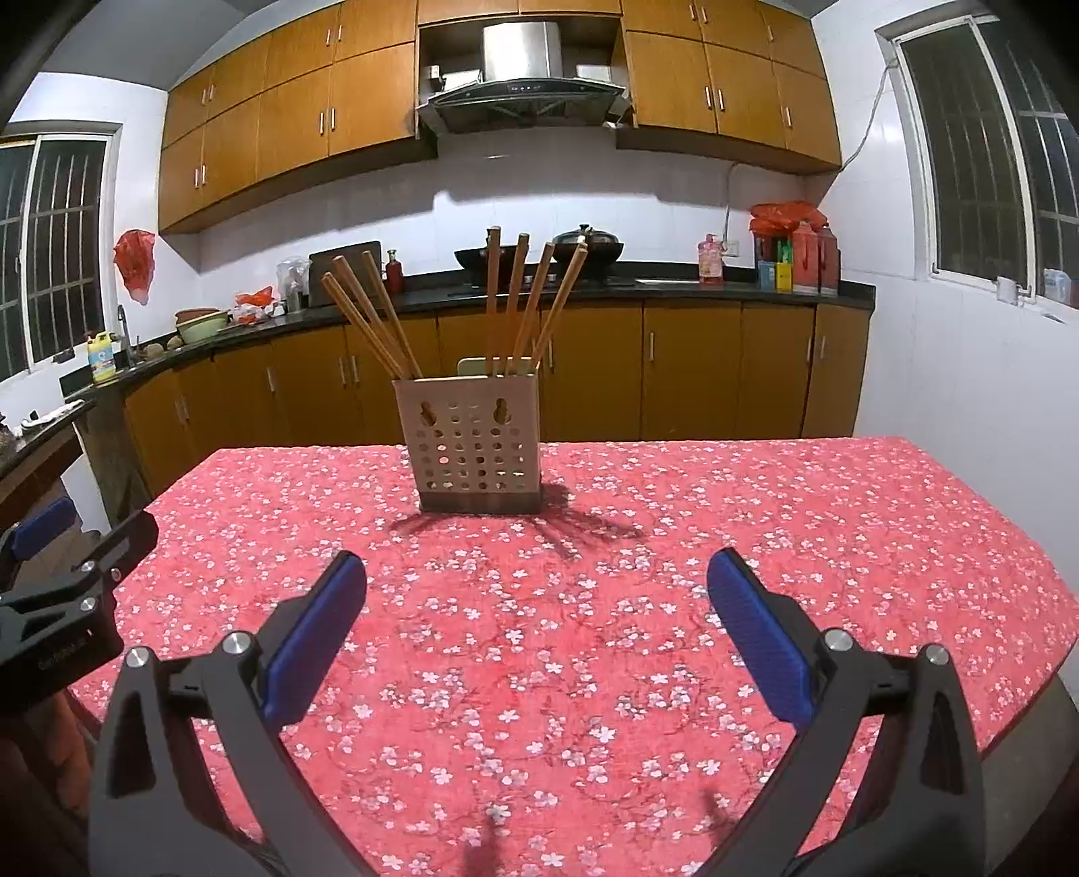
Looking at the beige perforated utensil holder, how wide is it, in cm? 12.7cm
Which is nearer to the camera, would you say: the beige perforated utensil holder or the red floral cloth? The red floral cloth
